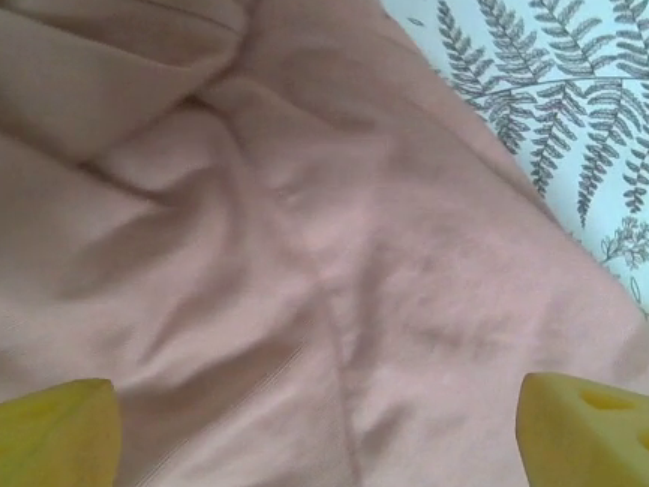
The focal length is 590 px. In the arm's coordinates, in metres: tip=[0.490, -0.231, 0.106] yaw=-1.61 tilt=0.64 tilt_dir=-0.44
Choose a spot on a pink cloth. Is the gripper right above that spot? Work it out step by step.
Pink cloth: at (141, 149)
Spot straight below the gripper: (242, 343)
Gap right in the image ≈ -0.029 m
Gap up in the image ≈ 0.055 m
Image right, in the arm's axes = (cos(yaw), sin(yaw)) = (cos(-1.61), sin(-1.61)) = (-0.039, -0.999)
Image up, in the arm's axes = (-sin(yaw), cos(yaw)) = (0.999, -0.039)
Move = gap right × image right + gap up × image up = -0.029 × (-0.039, -0.999) + 0.055 × (0.999, -0.039) = (0.056, 0.027) m
Goal = tip + move = (0.490, -0.231) + (0.056, 0.027) = (0.546, -0.204) m
Distance to move = √(0.056² + 0.027²) = 0.062 m
Lined up (within 0.02 m)? 0.062 ≥ 0.02, so no
